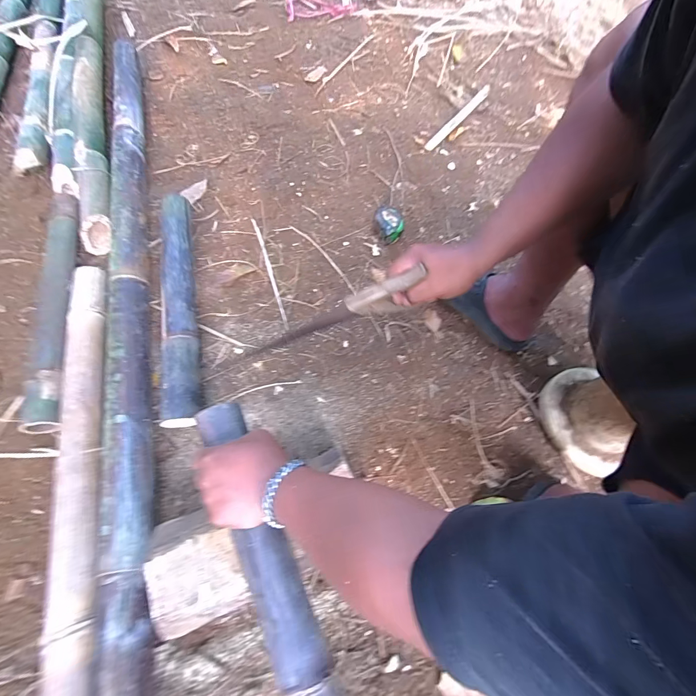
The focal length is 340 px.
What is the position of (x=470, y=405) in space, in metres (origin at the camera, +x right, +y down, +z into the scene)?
(0.231, 0.109, 0.651)

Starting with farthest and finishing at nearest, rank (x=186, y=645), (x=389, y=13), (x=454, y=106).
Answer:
(x=389, y=13) > (x=454, y=106) > (x=186, y=645)

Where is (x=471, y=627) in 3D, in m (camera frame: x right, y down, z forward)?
(0.062, 0.139, 0.172)

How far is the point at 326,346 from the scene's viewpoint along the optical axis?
69.7 cm

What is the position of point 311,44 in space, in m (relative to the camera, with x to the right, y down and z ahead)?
(-0.126, -1.036, 1.177)

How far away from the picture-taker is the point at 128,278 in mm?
667

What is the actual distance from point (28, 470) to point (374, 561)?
648 mm

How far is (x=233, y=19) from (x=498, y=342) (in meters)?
1.53

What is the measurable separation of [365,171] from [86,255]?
0.70 metres

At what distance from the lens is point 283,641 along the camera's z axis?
0.36 metres

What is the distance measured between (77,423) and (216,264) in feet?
1.32

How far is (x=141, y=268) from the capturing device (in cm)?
70.5

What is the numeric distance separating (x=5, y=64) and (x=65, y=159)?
57.4cm

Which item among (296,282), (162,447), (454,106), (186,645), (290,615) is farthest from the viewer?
(454,106)

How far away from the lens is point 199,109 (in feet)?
3.37

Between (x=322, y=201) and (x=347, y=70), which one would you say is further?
(x=347, y=70)

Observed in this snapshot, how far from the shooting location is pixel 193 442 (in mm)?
609

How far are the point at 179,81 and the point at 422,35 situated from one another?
2.749 ft

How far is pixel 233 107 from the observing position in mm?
1039

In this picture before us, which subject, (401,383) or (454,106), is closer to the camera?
(401,383)

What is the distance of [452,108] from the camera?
1.06 metres

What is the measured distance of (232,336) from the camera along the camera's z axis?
2.291 feet
